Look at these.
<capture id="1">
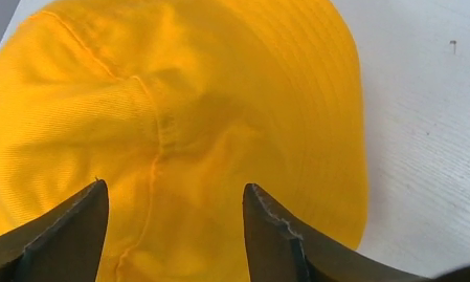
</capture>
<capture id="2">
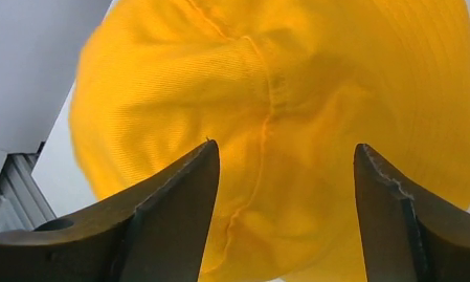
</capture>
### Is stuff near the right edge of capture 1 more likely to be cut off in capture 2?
yes

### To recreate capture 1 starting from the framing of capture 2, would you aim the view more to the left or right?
right

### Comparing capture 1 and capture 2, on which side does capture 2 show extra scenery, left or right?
left

